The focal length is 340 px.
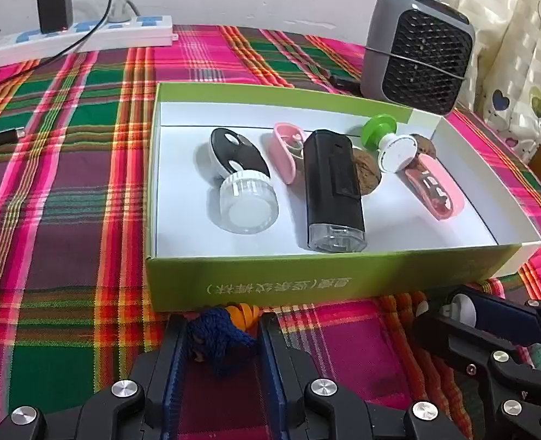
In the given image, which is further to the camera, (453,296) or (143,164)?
(143,164)

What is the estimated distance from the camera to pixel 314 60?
15.87 inches

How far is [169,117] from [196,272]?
14.4 centimetres

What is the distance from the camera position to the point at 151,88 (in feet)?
0.868

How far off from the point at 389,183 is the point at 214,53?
0.259 m

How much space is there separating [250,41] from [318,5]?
223 millimetres

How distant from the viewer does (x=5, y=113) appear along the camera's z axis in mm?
209

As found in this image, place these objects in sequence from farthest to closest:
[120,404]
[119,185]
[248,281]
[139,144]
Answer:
[139,144]
[119,185]
[248,281]
[120,404]

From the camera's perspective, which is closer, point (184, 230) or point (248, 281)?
point (248, 281)

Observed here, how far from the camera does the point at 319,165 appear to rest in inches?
6.65

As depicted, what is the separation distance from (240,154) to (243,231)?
0.046 meters

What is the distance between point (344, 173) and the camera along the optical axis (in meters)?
0.168

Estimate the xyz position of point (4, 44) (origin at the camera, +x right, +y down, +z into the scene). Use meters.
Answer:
(-0.318, -0.229, 0.276)

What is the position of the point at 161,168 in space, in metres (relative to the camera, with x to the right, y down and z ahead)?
(-0.063, -0.030, 0.188)

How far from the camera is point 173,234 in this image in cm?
15.5

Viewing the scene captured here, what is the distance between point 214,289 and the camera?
4.73 inches

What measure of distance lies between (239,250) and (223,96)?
114mm

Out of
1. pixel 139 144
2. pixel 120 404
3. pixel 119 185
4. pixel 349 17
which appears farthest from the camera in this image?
pixel 349 17

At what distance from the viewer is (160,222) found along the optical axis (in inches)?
6.27

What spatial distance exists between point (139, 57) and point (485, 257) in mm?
362

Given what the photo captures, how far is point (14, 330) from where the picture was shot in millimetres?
104

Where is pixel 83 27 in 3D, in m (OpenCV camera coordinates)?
(-0.217, -0.242, 0.316)

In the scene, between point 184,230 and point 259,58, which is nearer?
point 184,230
